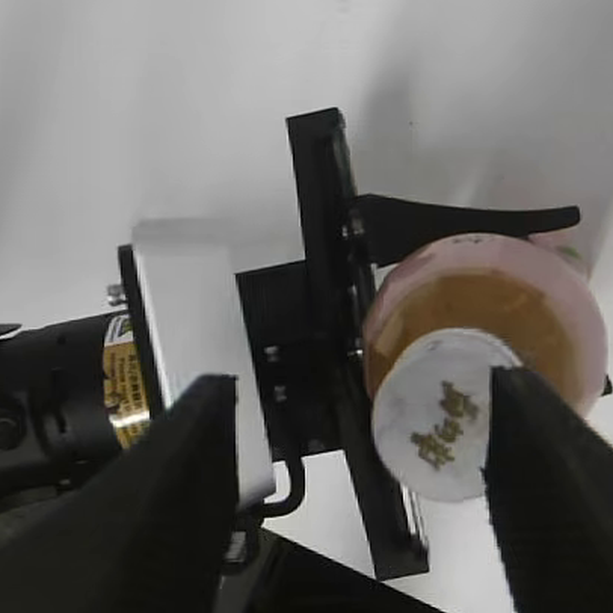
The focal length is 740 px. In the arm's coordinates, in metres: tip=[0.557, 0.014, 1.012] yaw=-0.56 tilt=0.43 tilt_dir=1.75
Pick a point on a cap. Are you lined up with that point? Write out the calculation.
Cap: at (435, 417)
Going straight down, the gripper lands at: (378, 409)
Gap right in the picture ≈ 0.010 m
Gap up in the picture ≈ -0.002 m
Picture right, in the arm's axes = (cos(yaw), sin(yaw)) = (cos(-0.56), sin(-0.56)) = (0.847, -0.531)
Picture up, in the arm's axes = (-sin(yaw), cos(yaw)) = (0.531, 0.847)
Move = gap right × picture right + gap up × picture up = 0.010 × (0.847, -0.531) + (-0.002) × (0.531, 0.847) = (0.007, -0.007) m
New position = tip + move = (0.557, 0.014) + (0.007, -0.007) = (0.564, 0.007) m
Length of the move = √(0.007² + (-0.007)²) = 0.010 m
Lined up (within 0.02 m)? 0.010 < 0.02, so yes
